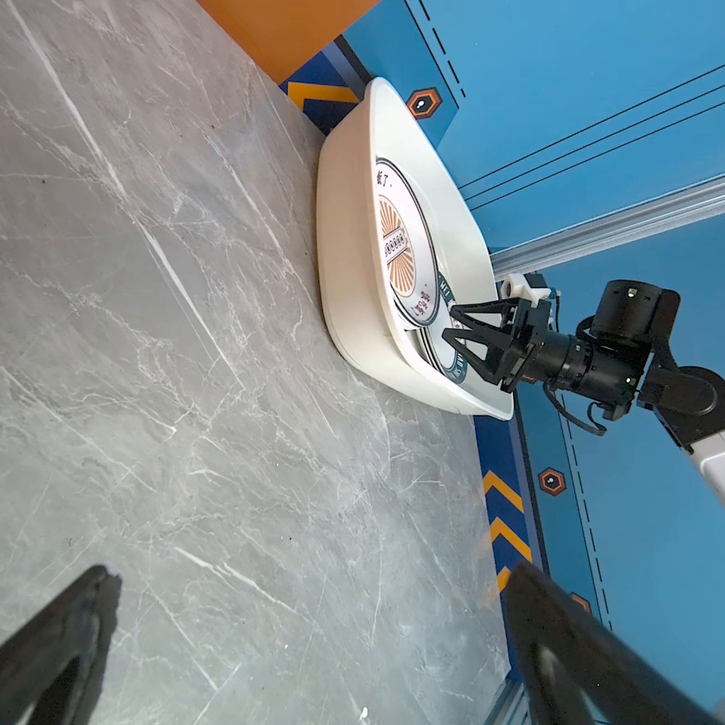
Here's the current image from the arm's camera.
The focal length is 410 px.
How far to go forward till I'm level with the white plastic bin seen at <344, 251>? Roughly 32.9 centimeters ahead of the tips.
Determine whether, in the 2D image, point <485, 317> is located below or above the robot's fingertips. In the 2D image, point <485, 317> is above the robot's fingertips.
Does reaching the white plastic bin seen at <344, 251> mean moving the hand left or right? From what I can see, right.
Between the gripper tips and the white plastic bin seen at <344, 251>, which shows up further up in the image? The white plastic bin seen at <344, 251> is further up in the image.
